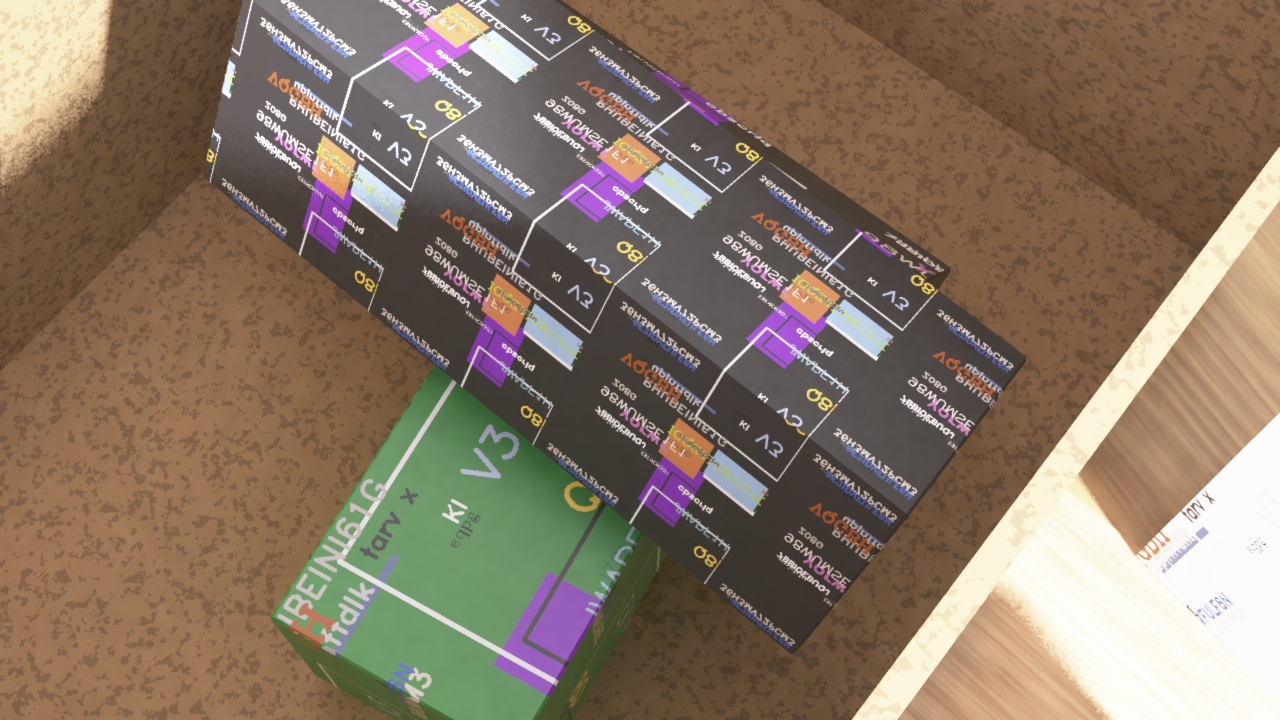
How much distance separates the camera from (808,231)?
0.439m

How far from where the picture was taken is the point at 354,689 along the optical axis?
1.636 feet

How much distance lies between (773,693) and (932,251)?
6.34 inches

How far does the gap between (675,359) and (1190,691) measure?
0.224 m

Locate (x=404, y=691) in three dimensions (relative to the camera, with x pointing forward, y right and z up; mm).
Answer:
(447, -62, -87)

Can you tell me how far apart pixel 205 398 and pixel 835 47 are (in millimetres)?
251

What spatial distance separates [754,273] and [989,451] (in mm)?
162

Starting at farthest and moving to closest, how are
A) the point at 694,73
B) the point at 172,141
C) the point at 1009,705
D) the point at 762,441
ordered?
the point at 694,73
the point at 172,141
the point at 1009,705
the point at 762,441

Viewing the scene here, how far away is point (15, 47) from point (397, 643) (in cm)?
19.3

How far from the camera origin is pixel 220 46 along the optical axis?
0.549 meters

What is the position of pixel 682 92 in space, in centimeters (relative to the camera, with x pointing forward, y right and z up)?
(54.0, 1.3, 8.5)

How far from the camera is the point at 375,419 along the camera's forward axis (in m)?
0.553

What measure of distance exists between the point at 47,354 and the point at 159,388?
1.57 inches

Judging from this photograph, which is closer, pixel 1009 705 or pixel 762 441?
pixel 762 441

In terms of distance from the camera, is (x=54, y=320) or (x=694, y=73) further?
(x=694, y=73)

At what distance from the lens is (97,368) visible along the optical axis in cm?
55.9

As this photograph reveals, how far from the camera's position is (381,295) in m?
0.452

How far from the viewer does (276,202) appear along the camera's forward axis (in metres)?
0.456

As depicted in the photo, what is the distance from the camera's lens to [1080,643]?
1.734 ft

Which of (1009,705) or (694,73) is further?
(694,73)

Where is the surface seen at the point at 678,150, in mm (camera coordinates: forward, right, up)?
(441, 10, 54)

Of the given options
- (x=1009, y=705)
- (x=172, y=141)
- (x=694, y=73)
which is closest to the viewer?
(x=1009, y=705)

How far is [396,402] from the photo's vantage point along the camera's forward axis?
1.822 ft
